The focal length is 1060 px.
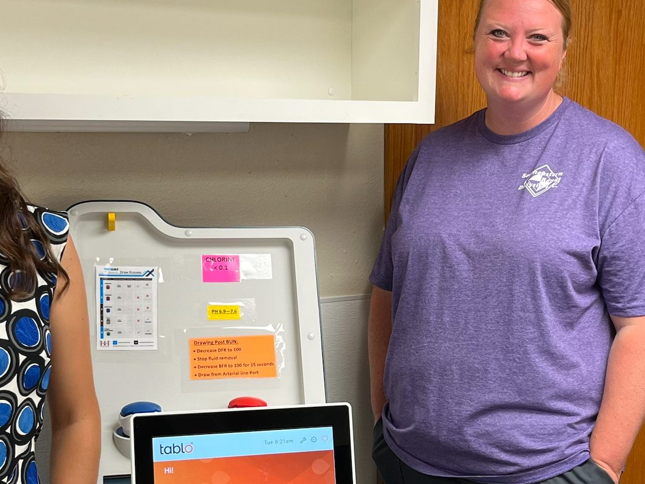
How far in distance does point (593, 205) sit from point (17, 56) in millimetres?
961

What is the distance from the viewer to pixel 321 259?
83.3 inches

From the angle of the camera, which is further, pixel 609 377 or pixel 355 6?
pixel 355 6

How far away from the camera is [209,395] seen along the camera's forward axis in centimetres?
184

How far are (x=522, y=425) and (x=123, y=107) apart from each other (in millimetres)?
784

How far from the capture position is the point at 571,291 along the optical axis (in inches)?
65.6

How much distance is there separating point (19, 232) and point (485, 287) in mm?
722

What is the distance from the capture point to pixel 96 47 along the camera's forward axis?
183cm

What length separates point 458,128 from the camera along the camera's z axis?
188 centimetres

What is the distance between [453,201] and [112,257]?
1.93 ft

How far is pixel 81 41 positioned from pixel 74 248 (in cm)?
48

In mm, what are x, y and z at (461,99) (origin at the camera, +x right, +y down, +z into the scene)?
(287, -293, 2195)

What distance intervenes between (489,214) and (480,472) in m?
0.42

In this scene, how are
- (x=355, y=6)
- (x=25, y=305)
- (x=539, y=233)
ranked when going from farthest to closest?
(x=355, y=6) > (x=539, y=233) > (x=25, y=305)

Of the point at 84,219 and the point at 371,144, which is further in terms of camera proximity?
the point at 371,144

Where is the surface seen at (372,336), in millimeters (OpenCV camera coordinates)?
(95, 180, 1994)

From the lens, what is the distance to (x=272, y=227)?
194 cm

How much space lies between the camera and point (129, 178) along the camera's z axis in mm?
1938

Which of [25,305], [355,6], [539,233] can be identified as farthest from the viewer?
[355,6]

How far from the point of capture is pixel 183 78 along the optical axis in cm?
190

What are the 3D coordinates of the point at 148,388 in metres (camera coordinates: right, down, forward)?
(-0.30, 0.25, 1.82)

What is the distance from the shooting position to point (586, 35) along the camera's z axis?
7.72 ft
